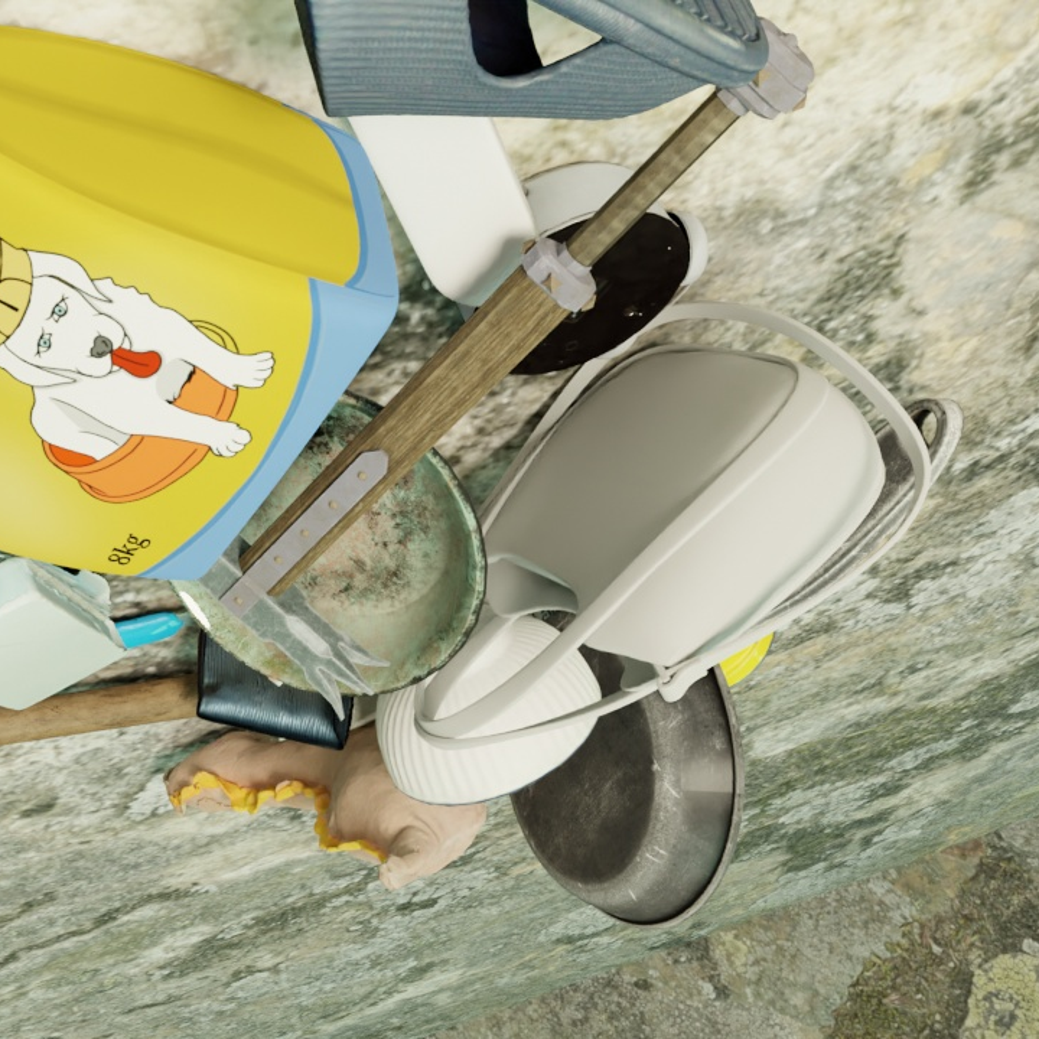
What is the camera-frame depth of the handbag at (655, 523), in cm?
57.5
